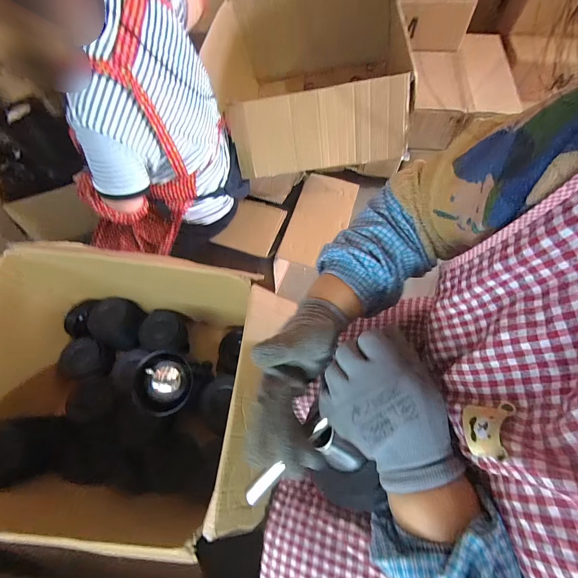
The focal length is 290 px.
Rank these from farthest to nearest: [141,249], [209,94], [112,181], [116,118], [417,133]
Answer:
[417,133]
[141,249]
[209,94]
[112,181]
[116,118]

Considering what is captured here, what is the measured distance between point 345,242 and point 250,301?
0.30m

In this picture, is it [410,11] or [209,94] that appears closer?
[209,94]

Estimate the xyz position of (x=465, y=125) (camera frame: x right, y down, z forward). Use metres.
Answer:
(0.774, -0.715, 1.276)

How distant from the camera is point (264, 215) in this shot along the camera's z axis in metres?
1.10

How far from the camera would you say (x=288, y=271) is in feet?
3.99

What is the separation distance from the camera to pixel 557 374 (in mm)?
195

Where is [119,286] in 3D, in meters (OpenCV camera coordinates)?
(-0.467, -0.007, 0.806)

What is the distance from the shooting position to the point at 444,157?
11.32 inches

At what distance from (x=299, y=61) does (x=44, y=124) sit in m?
1.06

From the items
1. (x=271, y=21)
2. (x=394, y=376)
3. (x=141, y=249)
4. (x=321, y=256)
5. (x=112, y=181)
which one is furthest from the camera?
(x=271, y=21)

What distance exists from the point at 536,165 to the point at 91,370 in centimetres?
102.5

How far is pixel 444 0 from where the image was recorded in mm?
1321

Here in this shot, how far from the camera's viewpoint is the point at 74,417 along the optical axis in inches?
30.41

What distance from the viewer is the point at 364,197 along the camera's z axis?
5.478 ft

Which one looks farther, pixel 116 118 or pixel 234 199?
pixel 234 199

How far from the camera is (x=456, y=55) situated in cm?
149.4

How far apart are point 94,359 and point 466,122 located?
1679 millimetres

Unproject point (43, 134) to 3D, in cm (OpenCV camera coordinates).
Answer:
(-69.1, -43.4, 82.1)

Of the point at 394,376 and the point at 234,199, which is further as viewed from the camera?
the point at 234,199

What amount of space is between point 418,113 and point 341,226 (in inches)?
23.19

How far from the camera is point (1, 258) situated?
665 mm

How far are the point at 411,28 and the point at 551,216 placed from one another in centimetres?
163.8
